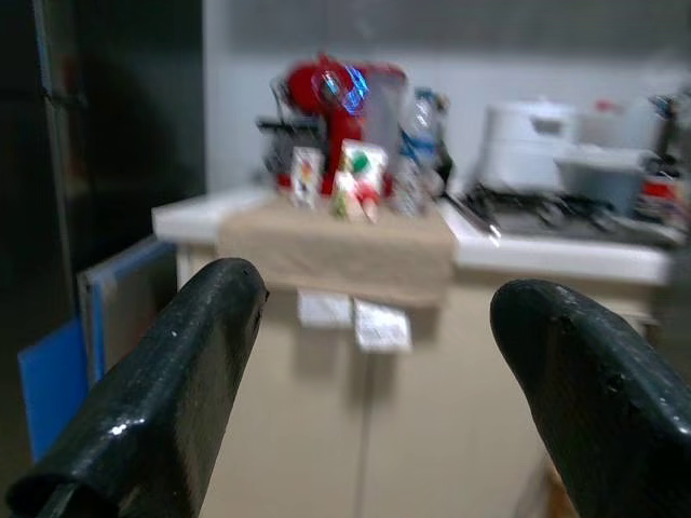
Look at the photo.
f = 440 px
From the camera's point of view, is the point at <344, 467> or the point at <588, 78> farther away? the point at <588, 78>
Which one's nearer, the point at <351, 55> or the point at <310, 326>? the point at <310, 326>
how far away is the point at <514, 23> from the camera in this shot 88.5cm
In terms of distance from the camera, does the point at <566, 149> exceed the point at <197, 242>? yep
